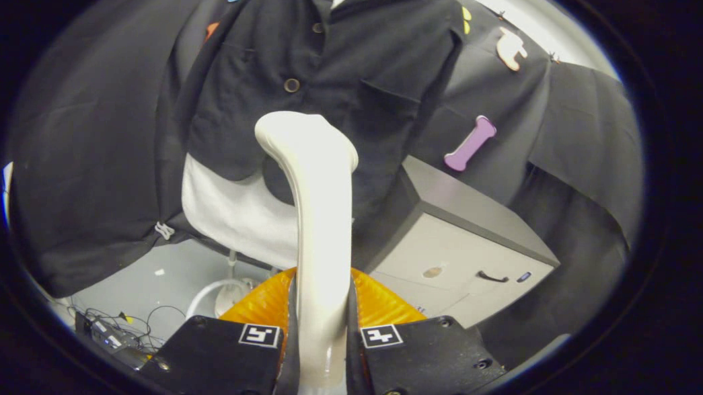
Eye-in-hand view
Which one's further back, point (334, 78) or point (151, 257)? Point (151, 257)
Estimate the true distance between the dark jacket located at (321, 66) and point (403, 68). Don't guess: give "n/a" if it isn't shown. 12.1 cm
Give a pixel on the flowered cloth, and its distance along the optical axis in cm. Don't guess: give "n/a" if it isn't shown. n/a
